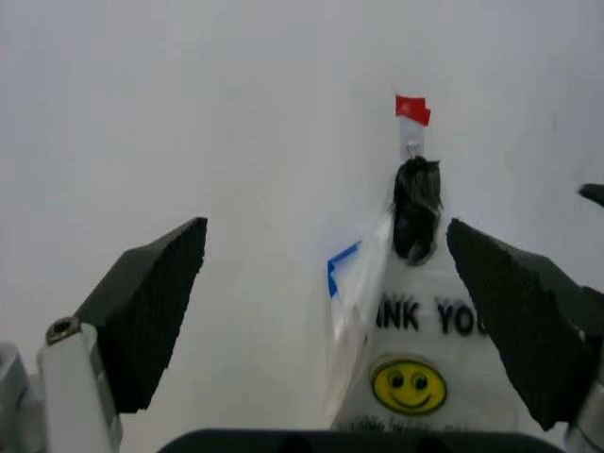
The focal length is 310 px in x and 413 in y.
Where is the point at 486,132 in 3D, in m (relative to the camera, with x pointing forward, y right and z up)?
(0.509, 0.311, 0.121)

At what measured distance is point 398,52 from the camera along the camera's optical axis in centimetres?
48.3

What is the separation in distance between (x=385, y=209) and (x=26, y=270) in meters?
0.521

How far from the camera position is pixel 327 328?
0.479m

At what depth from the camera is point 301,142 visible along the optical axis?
1.529 ft

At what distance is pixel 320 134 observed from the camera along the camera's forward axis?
1.541 feet

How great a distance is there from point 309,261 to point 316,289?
3.4cm

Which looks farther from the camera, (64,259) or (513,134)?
(513,134)

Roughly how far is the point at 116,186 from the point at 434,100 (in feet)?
1.622

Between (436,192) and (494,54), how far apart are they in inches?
8.49

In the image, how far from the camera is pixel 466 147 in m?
0.504

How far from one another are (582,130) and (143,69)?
72.7 cm

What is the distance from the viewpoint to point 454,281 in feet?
1.537

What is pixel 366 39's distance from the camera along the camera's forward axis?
0.475m

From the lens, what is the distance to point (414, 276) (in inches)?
18.82

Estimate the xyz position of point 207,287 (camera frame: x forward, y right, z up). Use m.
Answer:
(0.453, -0.138, -0.064)

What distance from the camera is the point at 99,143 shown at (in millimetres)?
426

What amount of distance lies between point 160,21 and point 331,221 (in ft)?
1.077

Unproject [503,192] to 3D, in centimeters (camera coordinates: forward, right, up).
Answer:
(51.7, 34.5, 4.7)
